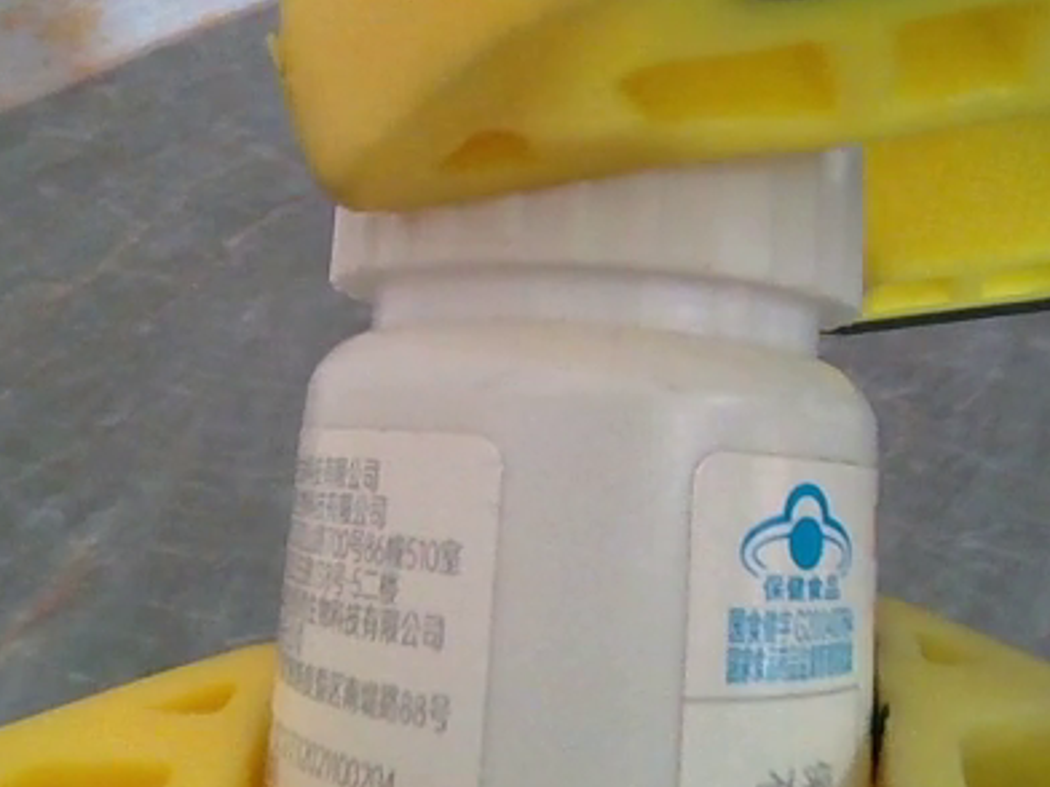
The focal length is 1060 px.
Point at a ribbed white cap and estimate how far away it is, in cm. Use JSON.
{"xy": [772, 220], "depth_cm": 7.0}
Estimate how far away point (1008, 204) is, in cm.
9.5
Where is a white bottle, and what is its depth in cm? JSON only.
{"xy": [577, 641], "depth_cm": 6.2}
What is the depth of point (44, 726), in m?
0.07
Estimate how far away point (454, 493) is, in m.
0.07
